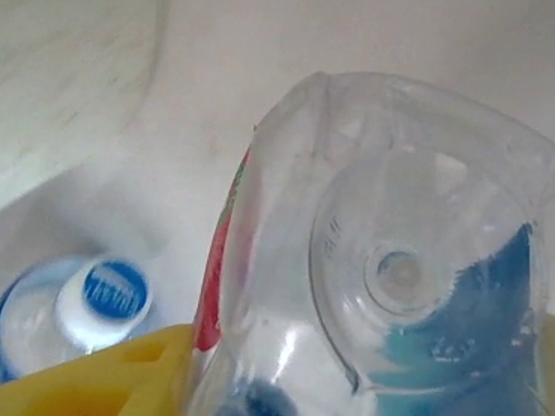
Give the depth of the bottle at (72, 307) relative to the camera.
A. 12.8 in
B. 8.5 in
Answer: B. 8.5 in
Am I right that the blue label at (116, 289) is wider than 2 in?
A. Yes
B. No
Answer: B. No
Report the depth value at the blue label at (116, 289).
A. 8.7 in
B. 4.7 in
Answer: A. 8.7 in
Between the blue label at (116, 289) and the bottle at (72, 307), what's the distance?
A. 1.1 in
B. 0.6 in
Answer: B. 0.6 in
